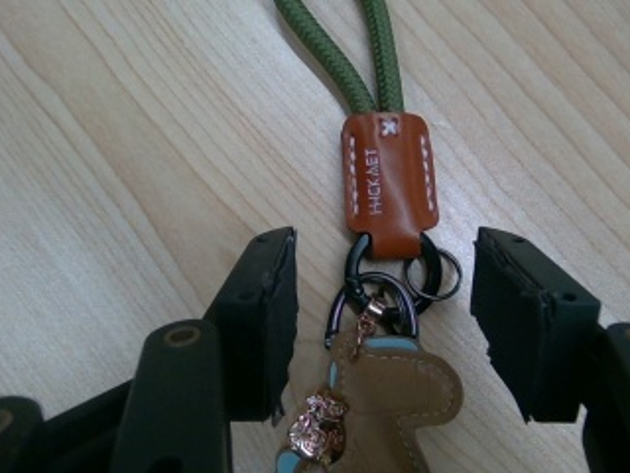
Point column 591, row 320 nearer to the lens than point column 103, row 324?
yes

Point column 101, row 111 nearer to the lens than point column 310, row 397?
no

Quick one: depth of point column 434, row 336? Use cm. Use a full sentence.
The image puts point column 434, row 336 at a depth of 12.0 centimeters.

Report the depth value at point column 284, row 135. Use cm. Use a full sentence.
Measured from the camera, point column 284, row 135 is 13.0 centimeters away.

